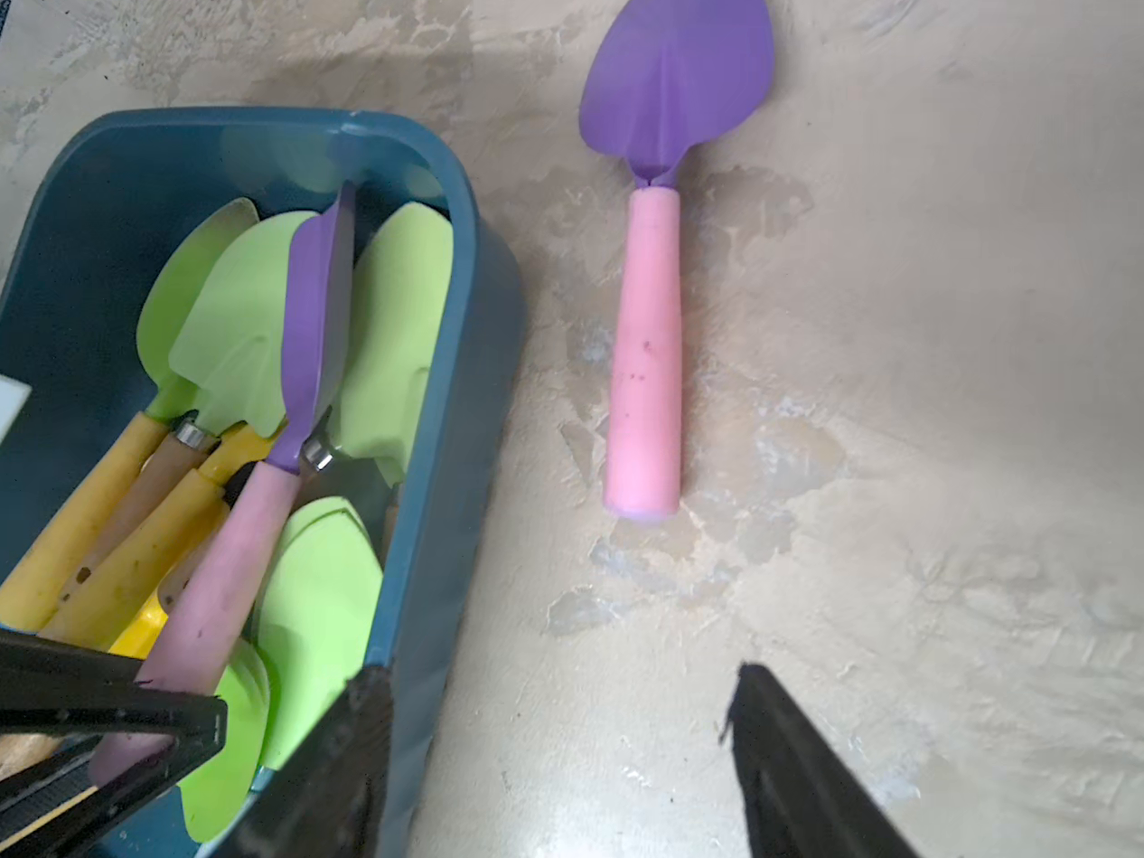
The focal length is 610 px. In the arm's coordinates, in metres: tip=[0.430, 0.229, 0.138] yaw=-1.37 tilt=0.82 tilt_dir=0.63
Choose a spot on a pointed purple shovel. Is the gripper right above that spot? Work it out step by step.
Pointed purple shovel: pixel (678, 80)
Where the gripper would land: (711, 623)
Error right in the picture ≈ 0.004 m
Error up in the picture ≈ 0.169 m
Picture right, in the arm's axes = (cos(yaw), sin(yaw)) = (cos(-1.37), sin(-1.37)) = (0.199, -0.980)
Picture up, in the arm's axes = (-sin(yaw), cos(yaw)) = (0.980, 0.199)
Move = error right × picture right + error up × picture up = 0.004 × (0.199, -0.980) + 0.169 × (0.980, 0.199) = (0.166, 0.030) m
Target = tip + move = (0.430, 0.229) + (0.166, 0.030) = (0.596, 0.259) m
Length of the move = √(0.166² + 0.030²) = 0.169 m
Lined up (within 0.02 m)? 0.169 ≥ 0.02, so no
